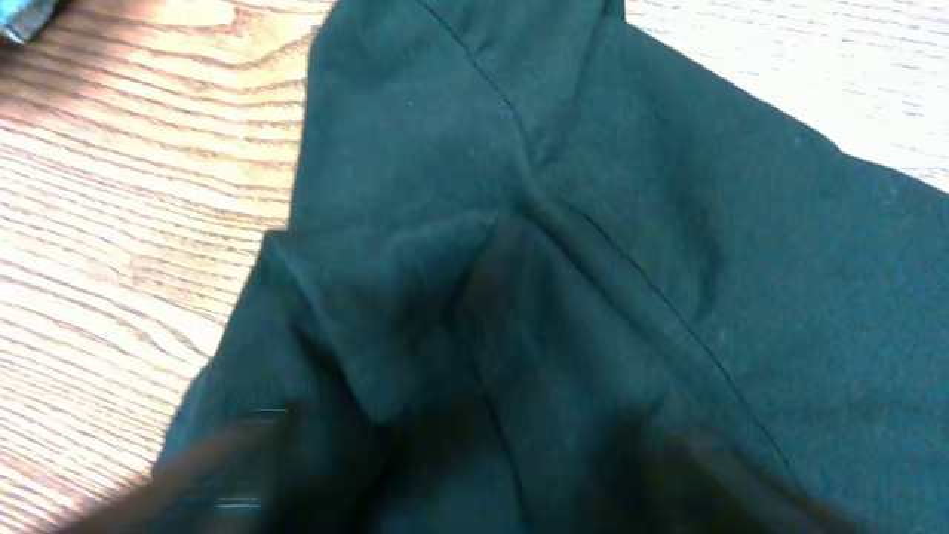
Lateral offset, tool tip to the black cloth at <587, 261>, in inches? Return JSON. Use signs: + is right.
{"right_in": 1.4}

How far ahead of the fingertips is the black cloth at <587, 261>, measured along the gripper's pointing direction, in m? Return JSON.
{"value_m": 0.068}

